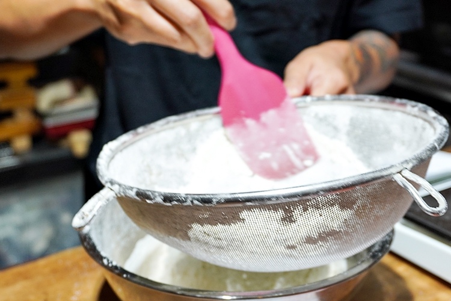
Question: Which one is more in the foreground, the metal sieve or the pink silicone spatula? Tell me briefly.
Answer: The metal sieve, I think.

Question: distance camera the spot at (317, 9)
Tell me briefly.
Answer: Estimated at 34.7 inches.

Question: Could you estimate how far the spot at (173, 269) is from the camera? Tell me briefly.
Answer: It's 23.8 inches away.

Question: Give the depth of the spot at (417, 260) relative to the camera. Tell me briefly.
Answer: The depth is 25.6 inches.

